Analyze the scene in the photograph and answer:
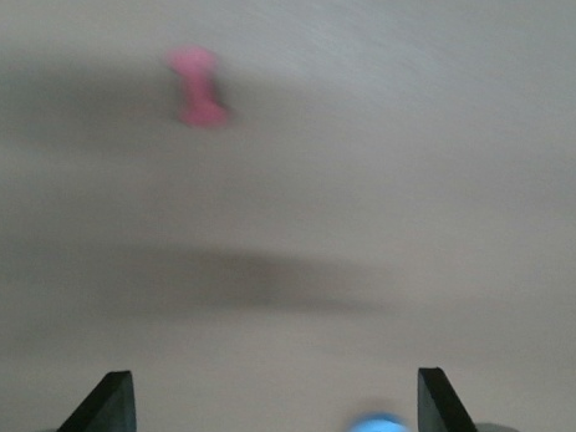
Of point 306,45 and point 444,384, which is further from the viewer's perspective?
point 306,45

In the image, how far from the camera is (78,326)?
23.8cm

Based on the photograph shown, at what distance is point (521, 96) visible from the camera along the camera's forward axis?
0.223 metres

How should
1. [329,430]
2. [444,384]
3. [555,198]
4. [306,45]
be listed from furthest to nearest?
1. [329,430]
2. [555,198]
3. [306,45]
4. [444,384]

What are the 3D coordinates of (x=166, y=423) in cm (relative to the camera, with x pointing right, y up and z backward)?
(-6.4, -10.9, -25.8)

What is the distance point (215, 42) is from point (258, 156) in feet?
0.172

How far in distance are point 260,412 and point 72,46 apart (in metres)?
0.200

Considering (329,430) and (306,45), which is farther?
(329,430)

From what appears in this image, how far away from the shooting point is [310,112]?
218 millimetres

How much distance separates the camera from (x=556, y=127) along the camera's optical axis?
0.229 m

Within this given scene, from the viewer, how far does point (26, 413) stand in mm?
249

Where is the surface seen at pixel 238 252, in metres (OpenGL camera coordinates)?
(-0.024, -0.017, -0.234)

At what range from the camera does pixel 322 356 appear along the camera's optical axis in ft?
0.833

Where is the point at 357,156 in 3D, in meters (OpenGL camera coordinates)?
(0.033, 0.028, -0.225)

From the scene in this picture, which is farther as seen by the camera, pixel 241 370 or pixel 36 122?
pixel 241 370

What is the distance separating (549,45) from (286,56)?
0.124 metres

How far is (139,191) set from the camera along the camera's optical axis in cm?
22.2

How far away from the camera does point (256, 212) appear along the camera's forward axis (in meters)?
0.229

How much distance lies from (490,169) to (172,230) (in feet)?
0.515

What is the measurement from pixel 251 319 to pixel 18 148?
0.132m

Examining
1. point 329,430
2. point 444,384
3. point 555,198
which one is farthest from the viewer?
point 329,430

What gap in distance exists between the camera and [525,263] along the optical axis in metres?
0.249

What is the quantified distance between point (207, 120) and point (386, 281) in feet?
0.390
